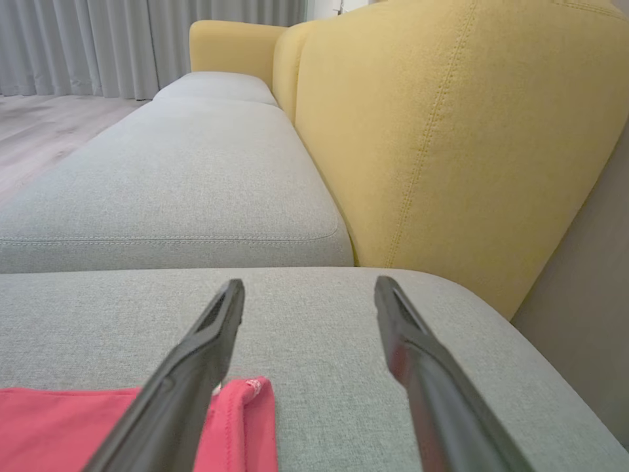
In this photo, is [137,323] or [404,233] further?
[404,233]

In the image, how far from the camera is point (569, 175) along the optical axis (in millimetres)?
432

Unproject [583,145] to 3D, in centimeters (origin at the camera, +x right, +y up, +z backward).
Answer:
(33.7, 11.3, -41.4)

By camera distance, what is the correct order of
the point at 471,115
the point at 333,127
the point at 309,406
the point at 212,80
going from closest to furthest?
the point at 309,406 < the point at 471,115 < the point at 333,127 < the point at 212,80

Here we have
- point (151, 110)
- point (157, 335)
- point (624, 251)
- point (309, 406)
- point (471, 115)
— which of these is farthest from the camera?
point (151, 110)

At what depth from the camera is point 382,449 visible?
0.181m

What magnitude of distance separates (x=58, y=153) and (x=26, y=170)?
249mm

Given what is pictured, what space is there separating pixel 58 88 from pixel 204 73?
1.804 m

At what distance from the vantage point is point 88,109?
8.312 feet

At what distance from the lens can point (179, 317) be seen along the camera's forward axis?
0.254 m

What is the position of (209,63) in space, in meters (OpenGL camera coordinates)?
(-0.745, 1.221, -2.352)

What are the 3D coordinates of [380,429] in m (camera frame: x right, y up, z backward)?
(0.041, -0.120, -0.192)

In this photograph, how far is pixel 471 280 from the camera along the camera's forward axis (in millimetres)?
497

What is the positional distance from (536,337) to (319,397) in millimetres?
529

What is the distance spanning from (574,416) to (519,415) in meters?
0.055

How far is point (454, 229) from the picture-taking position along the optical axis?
0.449m

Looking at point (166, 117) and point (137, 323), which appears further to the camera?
point (166, 117)

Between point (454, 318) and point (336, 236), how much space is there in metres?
0.240

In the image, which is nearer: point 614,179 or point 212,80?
point 614,179

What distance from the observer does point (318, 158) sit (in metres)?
0.857

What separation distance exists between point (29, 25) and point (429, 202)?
3830 mm

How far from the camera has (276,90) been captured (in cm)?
192.1

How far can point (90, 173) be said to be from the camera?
0.524 meters
